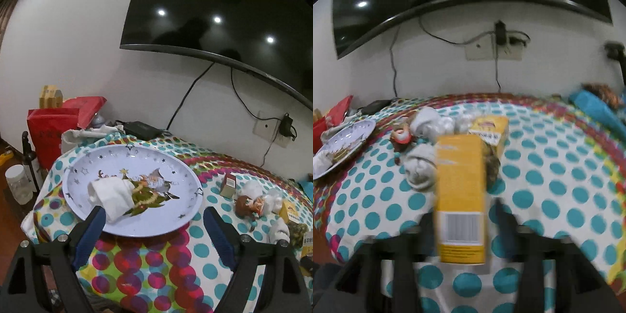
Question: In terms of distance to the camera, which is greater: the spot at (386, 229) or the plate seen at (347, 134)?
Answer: plate seen at (347, 134)

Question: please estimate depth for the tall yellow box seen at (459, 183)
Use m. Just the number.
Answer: 0.101

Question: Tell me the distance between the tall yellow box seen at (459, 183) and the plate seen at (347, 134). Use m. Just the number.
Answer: 0.484

